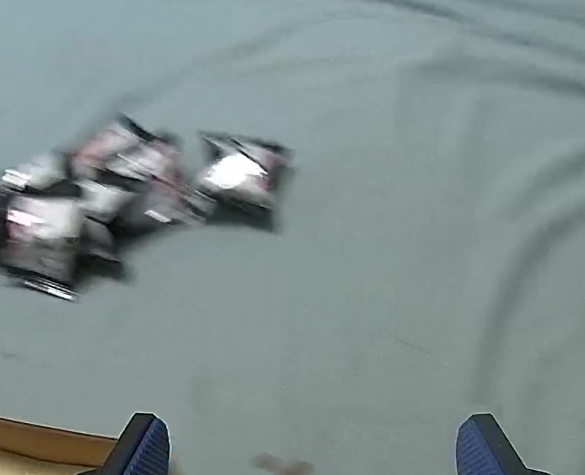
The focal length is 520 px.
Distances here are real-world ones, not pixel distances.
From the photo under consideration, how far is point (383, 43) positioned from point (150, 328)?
415mm

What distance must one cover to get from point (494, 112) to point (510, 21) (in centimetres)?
25.5

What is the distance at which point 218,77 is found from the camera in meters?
0.510

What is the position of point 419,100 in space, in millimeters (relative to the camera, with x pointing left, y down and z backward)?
(-117, -130, -473)

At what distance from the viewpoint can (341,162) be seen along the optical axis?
0.410 metres

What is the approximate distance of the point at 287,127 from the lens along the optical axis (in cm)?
44.6

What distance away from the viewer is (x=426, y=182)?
1.291ft

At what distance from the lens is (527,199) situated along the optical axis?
14.97 inches

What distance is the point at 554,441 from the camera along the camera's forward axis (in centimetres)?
24.7

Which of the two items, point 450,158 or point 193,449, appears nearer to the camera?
point 193,449

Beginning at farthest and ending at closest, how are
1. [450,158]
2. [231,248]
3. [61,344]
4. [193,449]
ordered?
[450,158] → [231,248] → [61,344] → [193,449]

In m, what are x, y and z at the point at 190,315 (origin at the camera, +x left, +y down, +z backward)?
(0.062, 0.047, -0.314)

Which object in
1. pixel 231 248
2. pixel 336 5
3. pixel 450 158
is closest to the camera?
pixel 231 248

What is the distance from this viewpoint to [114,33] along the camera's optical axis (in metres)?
0.610

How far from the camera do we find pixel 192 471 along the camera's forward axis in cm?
24.6

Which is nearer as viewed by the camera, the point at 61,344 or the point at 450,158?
the point at 61,344

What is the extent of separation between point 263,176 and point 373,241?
90mm

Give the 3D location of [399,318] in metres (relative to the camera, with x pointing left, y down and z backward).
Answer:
(-0.064, 0.048, -0.308)

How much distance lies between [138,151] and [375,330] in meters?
0.224

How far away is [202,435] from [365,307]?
124mm

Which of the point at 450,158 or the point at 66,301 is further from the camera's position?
the point at 450,158

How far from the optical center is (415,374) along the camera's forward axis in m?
0.282

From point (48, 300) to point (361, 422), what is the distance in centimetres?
21.7
